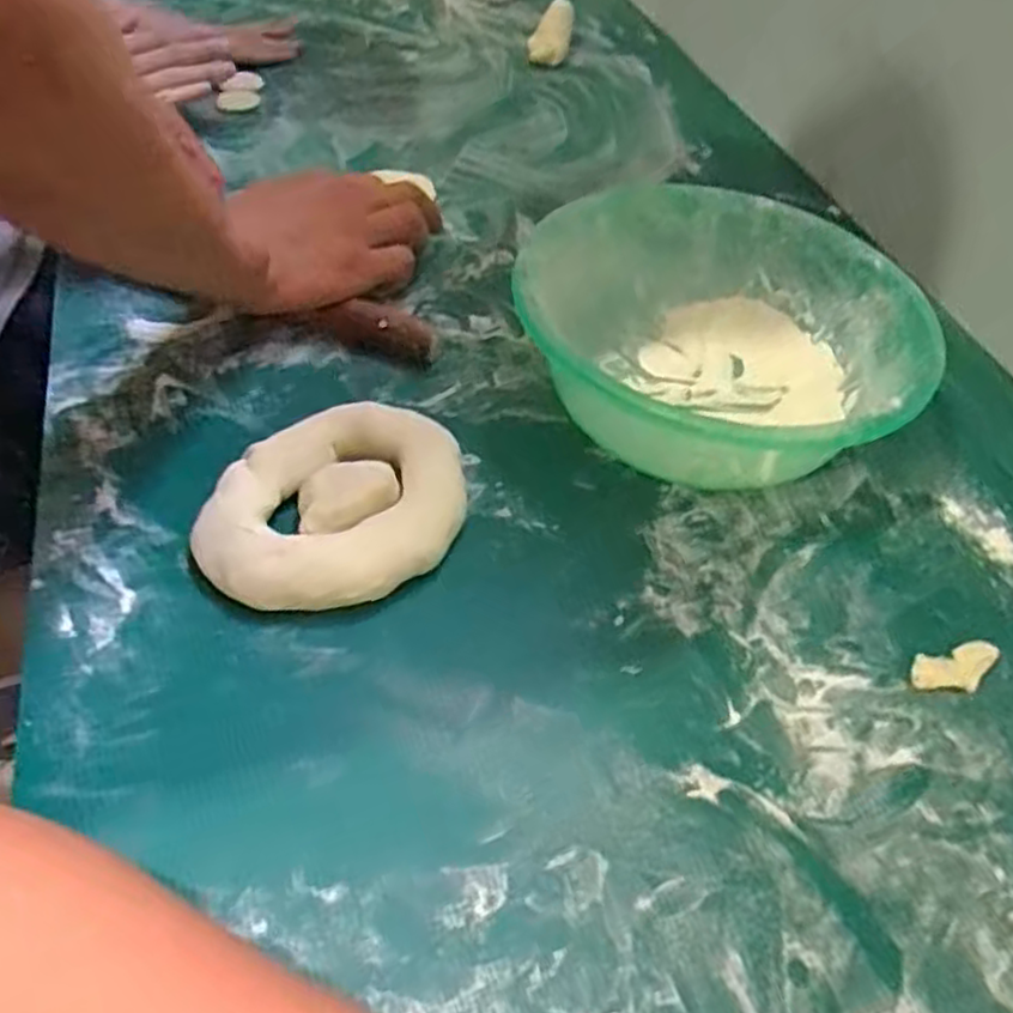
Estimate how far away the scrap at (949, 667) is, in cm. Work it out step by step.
Opposite edges: (911, 662), (997, 662)
Physical size ≈ 4.1 cm
Apparent size = 997 - 911 = 86 px
Focal length ≈ 840 px
Depth = focal length * physical size / apparent size = 840 * 4.1 / 86 = 40.0 cm
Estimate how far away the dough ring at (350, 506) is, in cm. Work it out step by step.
Opposite edges: (196, 518), (466, 516)
Physical size ≈ 13.6 cm
Apparent size = sqrt((466 - 196)^2 + (518 - 516)^2) = 270 px
Depth = focal length * physical size / apparent size = 840 * 13.6 / 270 = 42.3 cm
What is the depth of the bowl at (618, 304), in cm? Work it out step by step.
Opposite edges: (520, 324), (942, 326)
Physical size ≈ 24.7 cm
Apparent size = sqrt((942 - 520)^2 + (326 - 324)^2) = 422 px
Depth = focal length * physical size / apparent size = 840 * 24.7 / 422 = 49.2 cm
